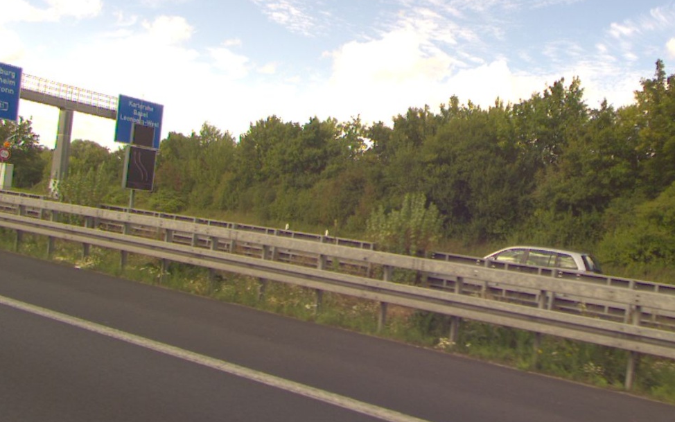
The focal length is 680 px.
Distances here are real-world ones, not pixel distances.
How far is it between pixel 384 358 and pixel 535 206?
120 feet

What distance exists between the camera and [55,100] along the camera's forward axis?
168 ft

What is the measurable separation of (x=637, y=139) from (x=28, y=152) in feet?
211

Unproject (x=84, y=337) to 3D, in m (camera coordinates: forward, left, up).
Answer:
(7.54, 2.60, -1.28)

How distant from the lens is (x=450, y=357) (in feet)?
28.5

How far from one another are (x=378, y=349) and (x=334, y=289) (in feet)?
7.95

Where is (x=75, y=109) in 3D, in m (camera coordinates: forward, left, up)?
(52.53, 18.50, 6.92)

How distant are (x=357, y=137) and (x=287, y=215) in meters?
9.43

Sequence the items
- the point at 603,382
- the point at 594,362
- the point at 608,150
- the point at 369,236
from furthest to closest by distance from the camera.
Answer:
the point at 608,150, the point at 369,236, the point at 594,362, the point at 603,382

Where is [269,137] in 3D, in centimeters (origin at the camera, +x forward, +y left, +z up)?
(7422, 695, 741)

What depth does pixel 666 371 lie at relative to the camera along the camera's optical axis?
846cm

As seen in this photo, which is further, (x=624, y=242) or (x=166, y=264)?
(x=624, y=242)

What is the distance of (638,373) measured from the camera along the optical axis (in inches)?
333

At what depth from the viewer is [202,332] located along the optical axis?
28.3 ft

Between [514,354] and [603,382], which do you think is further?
[514,354]

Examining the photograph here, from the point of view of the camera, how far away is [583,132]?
41.3 meters

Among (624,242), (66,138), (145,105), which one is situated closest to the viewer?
(624,242)

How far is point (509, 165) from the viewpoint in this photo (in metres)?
44.5

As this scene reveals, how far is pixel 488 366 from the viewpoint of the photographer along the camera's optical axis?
8.37 metres

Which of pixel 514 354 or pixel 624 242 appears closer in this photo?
pixel 514 354

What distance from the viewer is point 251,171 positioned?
7381 centimetres

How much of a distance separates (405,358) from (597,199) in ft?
124

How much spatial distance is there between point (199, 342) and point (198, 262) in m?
5.18
